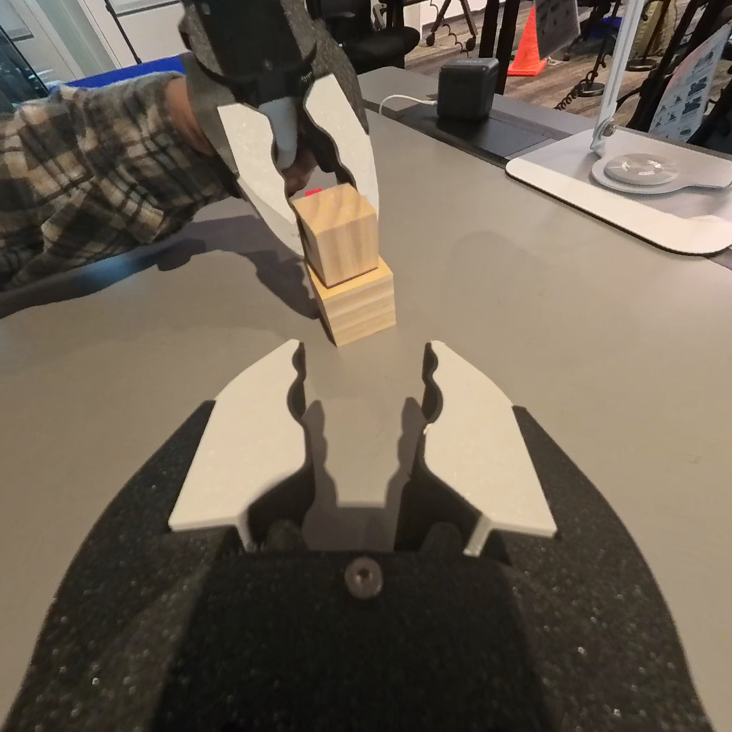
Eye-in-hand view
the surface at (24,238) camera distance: 26 cm.
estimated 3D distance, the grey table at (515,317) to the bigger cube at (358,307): 12 cm.
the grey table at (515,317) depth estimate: 24 cm.
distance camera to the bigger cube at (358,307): 21 cm.
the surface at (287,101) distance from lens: 20 cm.
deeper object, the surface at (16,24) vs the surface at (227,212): The surface at (16,24).
